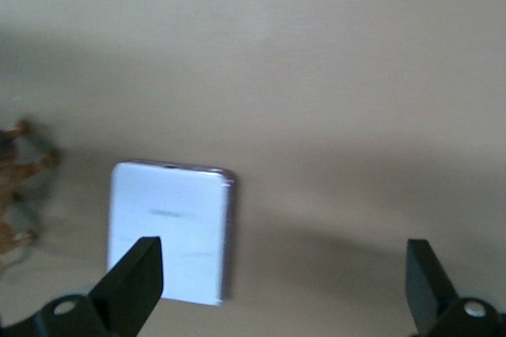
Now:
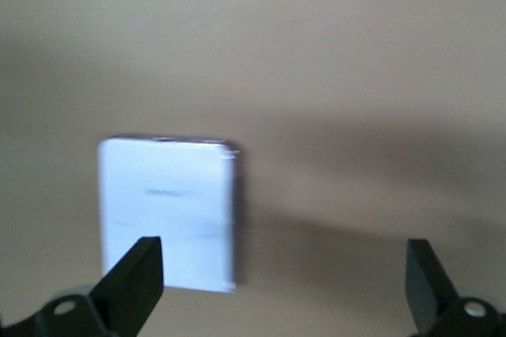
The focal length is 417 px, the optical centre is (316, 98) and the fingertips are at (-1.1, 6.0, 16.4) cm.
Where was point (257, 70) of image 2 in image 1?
[258, 108]
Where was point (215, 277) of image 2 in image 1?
[208, 291]
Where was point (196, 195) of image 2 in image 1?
[195, 217]
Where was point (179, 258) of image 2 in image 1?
[176, 273]
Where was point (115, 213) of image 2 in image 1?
[122, 230]
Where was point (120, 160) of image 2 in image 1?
[130, 182]
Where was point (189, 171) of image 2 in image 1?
[191, 195]
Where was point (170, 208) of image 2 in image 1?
[171, 228]
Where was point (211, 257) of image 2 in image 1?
[205, 273]
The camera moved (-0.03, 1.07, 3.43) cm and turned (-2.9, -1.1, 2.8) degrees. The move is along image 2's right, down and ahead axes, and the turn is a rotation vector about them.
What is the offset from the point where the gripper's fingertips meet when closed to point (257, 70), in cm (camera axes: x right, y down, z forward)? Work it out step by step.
Same point in image 1: (258, 108)
Lens distortion: small
With the camera's turn undone = (258, 108) rotated by (2.9, 1.1, -2.8) degrees = (266, 90)
Shift in y = 90 - 70 = 20 px
Pixels from centre = 90 - 98 = -8 px
Depth = (focal length × move down - pixels from centre × move ahead) / shift = (417 × 1.07 - (-8) × 3.43) / 20 = (446.19 - (-27.44)) / 20 = 473.63 / 20 = 23.7 cm
Right of the camera = (x - centre x) × depth / focal length = (257 - 316) × 23.7 / 417 = -3.4 cm
Down from the camera = (y - centre y) × depth / focal length = (70 - 98) × 23.7 / 417 = -1.6 cm
Offset = (right, down, depth) - fingertips = (-3.4, -1.6, 23.7) - (-1.1, 6.0, 16.4) = (-2.3, -7.6, 7.3) cm
Would closing now pinch that exact spot? no
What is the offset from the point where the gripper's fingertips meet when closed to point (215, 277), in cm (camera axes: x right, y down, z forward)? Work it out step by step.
Same point in image 1: (208, 291)
Lens distortion: small
With the camera's turn undone = (208, 291) rotated by (2.9, 1.1, -2.8) degrees = (228, 270)
Shift in x = 228 - 215 = 13 px
Pixels from centre = 228 - 316 = -88 px
Depth = (focal length × move right - pixels from centre × move ahead) / shift = (417 × (-0.03) - (-88) × 3.43) / 13 = (-12.51 - (-301.84)) / 13 = 289.33 / 13 = 22.3 cm
Right of the camera = (x - centre x) × depth / focal length = (215 - 316) × 22.3 / 417 = -5.4 cm
Down from the camera = (y - centre y) × depth / focal length = (277 - 98) × 22.3 / 417 = 9.6 cm
Offset = (right, down, depth) - fingertips = (-5.4, 9.6, 22.3) - (-1.1, 6.0, 16.4) = (-4.3, 3.6, 5.9) cm
Would closing now pinch that exact spot? no
